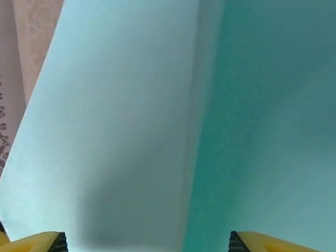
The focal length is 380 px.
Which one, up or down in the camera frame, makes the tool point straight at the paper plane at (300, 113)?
up
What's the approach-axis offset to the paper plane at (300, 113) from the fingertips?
about 4.6 cm
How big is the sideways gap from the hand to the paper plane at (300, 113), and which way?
5.2 cm right
